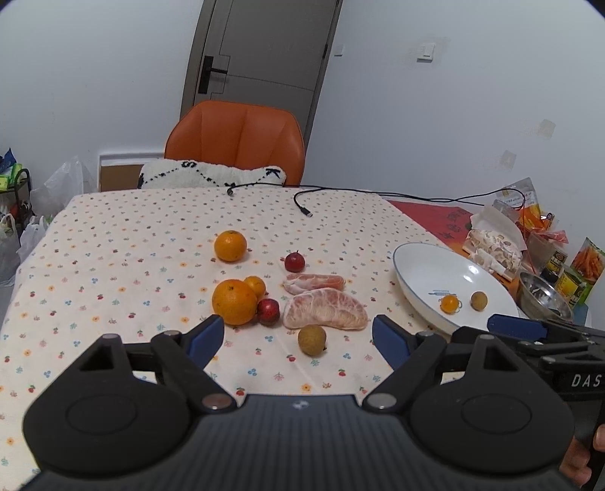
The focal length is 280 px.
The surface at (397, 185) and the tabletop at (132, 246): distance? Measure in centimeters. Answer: 118.9 cm
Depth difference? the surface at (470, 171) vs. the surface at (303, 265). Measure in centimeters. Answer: 56.0 cm
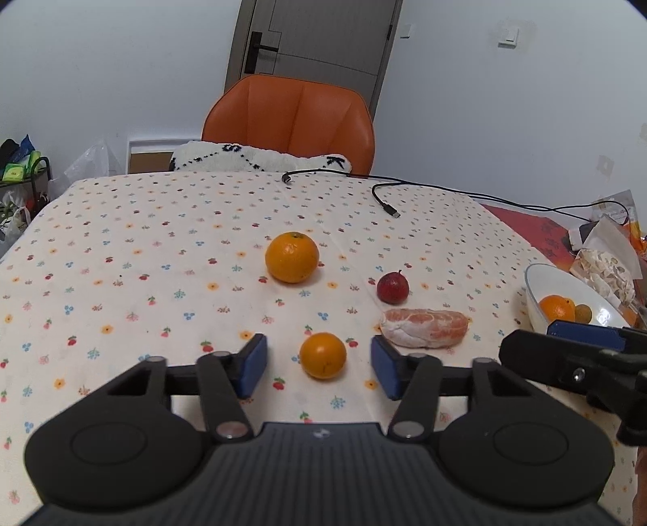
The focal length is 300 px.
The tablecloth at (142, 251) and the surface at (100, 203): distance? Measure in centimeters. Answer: 12.7 cm
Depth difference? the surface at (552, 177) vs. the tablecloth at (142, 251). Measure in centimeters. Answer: 52.7 cm
